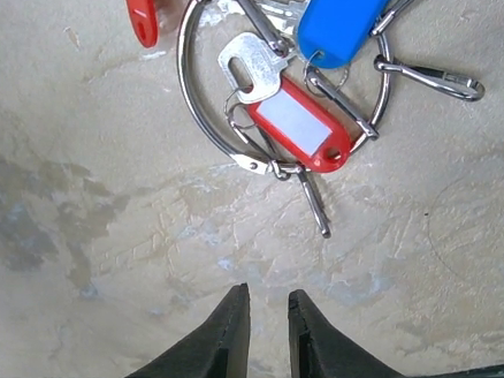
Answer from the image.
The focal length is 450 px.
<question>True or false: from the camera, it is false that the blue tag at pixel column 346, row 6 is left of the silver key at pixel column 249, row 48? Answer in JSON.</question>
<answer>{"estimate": "true"}</answer>
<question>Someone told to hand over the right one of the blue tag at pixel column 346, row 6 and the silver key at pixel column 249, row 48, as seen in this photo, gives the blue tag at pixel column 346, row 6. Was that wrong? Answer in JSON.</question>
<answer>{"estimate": "no"}</answer>
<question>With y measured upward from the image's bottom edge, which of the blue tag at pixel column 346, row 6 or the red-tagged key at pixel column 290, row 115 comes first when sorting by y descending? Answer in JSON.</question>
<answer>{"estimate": "the blue tag"}</answer>
